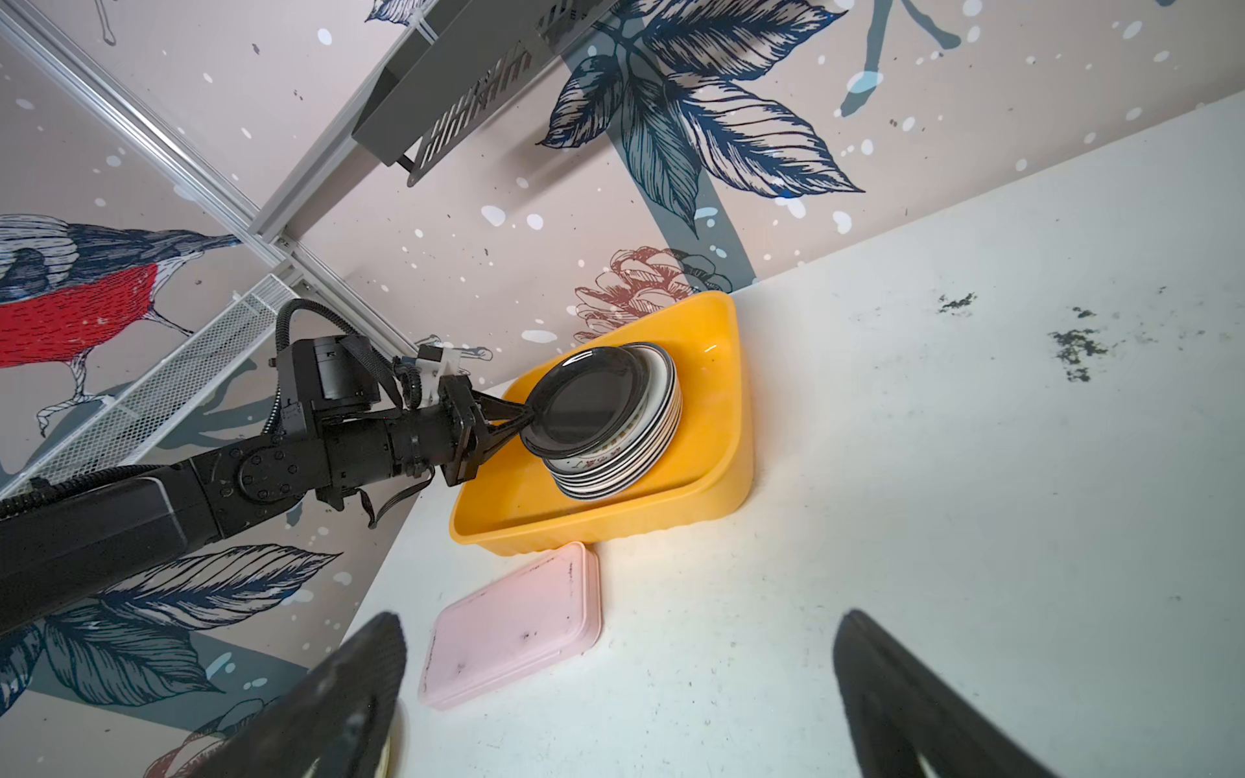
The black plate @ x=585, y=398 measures 15.3 centimeters across.
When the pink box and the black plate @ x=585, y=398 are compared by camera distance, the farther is the black plate.
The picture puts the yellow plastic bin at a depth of 55.4 centimeters.
